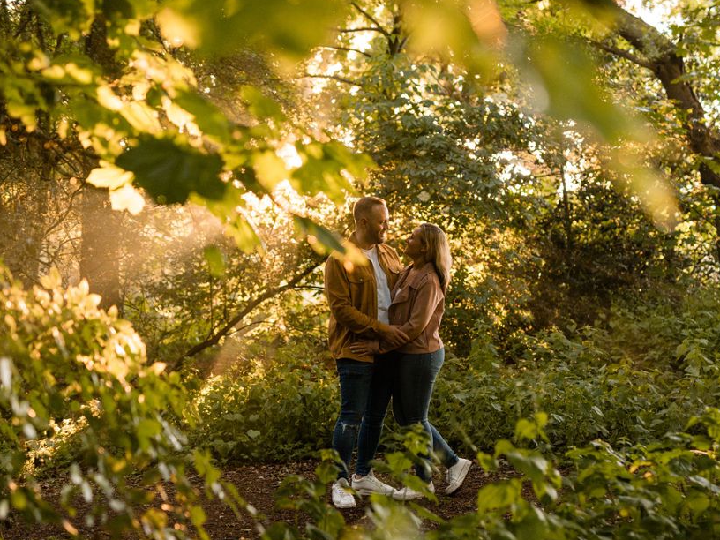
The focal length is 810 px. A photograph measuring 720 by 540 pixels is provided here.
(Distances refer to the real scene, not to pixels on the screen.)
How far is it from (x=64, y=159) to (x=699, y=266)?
797cm

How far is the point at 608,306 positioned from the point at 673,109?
14.3 ft

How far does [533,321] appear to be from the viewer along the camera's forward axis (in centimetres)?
989

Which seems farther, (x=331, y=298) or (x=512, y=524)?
(x=331, y=298)

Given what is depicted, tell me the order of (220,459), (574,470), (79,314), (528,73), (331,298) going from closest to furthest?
(528,73) → (79,314) → (331,298) → (574,470) → (220,459)

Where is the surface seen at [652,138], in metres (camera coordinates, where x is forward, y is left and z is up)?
(1.20, -0.44, 0.20)

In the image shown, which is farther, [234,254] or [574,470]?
[234,254]

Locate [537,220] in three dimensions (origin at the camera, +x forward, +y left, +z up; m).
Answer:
(10.39, -2.29, 0.64)

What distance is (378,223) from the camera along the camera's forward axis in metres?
3.99

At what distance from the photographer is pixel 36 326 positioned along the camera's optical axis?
84.6 inches

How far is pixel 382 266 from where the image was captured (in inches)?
165

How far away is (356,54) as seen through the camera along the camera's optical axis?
41.3ft

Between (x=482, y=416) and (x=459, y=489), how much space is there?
3.90 ft

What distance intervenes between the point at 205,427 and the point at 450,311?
10.2ft

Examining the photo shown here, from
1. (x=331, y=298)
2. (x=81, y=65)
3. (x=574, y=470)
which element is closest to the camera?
(x=81, y=65)

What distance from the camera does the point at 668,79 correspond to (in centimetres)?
1016

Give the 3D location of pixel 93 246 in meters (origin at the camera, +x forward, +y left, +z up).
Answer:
(7.73, 2.51, 0.22)

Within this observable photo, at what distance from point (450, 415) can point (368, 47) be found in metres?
7.18

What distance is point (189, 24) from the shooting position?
1202 mm

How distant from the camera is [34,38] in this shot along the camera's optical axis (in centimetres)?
665

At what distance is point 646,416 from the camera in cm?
558

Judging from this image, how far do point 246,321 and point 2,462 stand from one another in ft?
22.5

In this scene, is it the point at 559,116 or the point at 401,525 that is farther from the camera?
the point at 401,525
